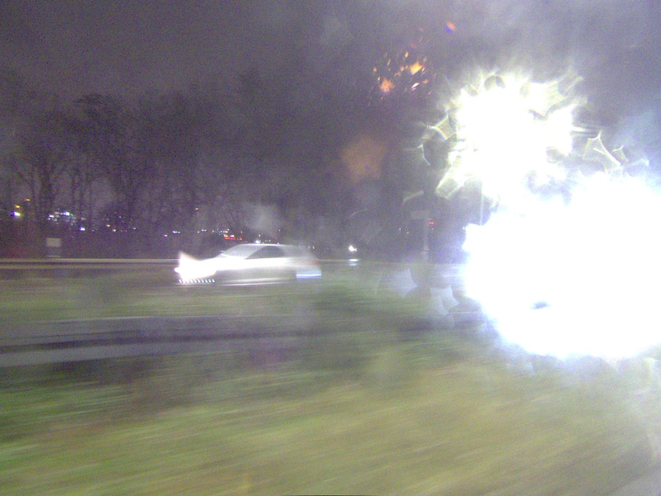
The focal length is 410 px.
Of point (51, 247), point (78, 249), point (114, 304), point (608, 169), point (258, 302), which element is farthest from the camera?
point (608, 169)

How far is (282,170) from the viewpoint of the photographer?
20294mm

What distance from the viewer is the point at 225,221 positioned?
17.3m

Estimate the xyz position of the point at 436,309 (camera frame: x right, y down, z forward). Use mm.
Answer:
(1198, 670, 4596)

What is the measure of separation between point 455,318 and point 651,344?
118 inches

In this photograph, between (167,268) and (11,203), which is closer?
(167,268)

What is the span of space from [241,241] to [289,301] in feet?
45.2

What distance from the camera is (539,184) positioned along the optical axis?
6.79 metres

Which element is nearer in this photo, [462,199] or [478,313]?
[478,313]

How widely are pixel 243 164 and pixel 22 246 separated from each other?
31.9ft

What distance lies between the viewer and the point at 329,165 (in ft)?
64.1

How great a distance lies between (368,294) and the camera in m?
4.14

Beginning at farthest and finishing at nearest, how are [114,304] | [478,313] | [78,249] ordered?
[78,249], [478,313], [114,304]

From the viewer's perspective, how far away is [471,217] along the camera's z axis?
3343 centimetres

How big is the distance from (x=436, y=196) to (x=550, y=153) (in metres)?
19.6

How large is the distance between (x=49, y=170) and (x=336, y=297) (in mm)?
51028

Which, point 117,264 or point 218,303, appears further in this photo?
point 117,264

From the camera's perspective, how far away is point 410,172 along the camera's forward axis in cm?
2595

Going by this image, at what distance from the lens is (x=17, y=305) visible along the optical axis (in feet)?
9.14

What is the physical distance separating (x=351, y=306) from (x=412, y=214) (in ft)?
64.3

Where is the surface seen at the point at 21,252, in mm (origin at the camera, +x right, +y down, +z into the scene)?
(-10317, 161, 13636)

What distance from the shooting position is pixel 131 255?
1538 centimetres

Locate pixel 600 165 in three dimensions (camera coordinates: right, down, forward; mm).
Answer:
(24438, -7168, 36712)
